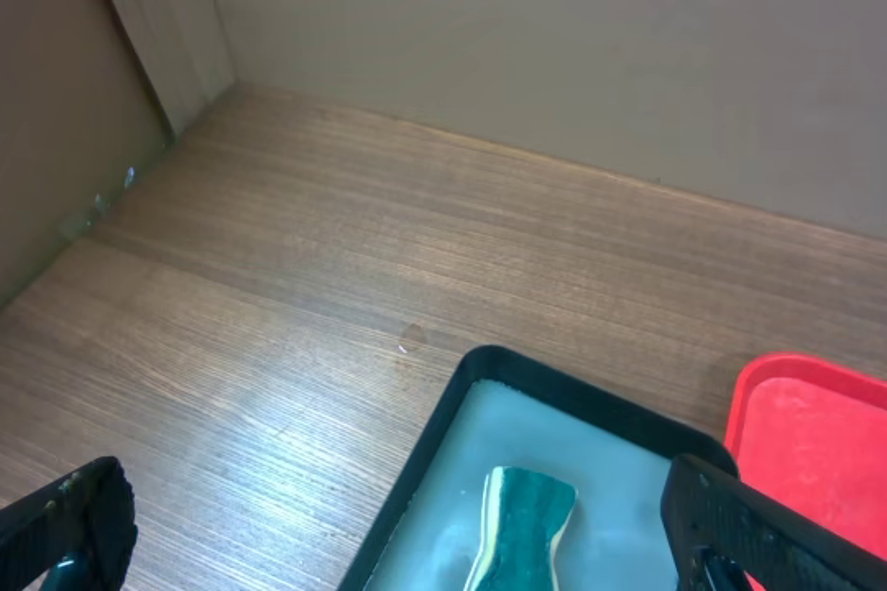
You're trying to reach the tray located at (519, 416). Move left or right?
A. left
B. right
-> B
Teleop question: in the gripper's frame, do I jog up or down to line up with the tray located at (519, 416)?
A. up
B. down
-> B
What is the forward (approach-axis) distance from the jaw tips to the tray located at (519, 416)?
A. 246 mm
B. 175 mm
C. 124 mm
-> A
